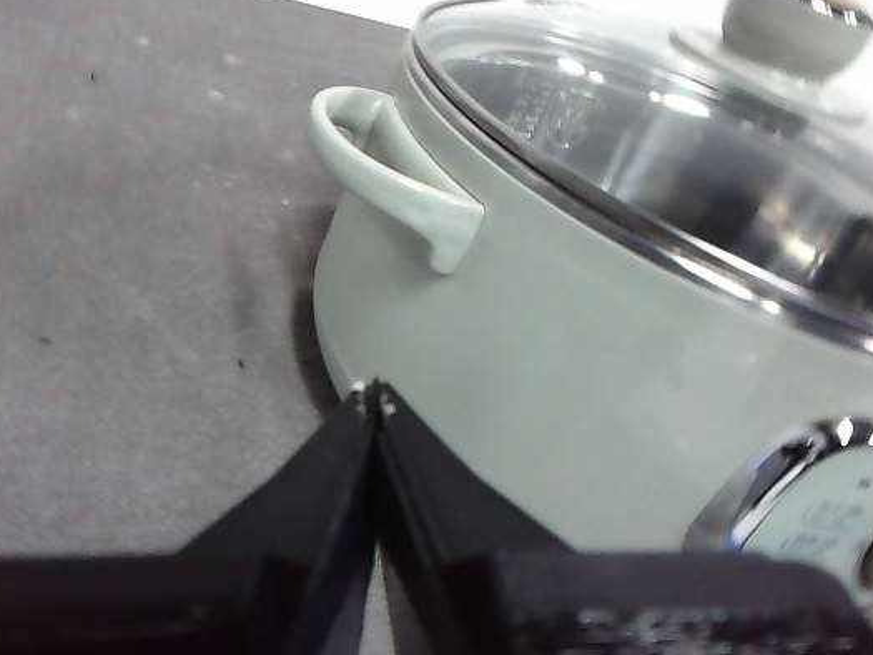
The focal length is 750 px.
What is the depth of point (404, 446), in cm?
10.5
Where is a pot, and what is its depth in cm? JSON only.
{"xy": [606, 248], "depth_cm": 19.4}
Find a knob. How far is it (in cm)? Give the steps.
Location: (790, 24)
Opposite edges: (728, 1), (861, 50)
Size in pixels = sqrt((861 - 728)^2 + (50 - 1)^2) = 142 px
Physical size ≈ 4.5 cm
Distance from the camera = focal length * physical size / size in pixels = 750 * 4.5 / 142 = 23.8 cm
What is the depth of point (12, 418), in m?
0.25
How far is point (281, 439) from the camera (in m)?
0.28
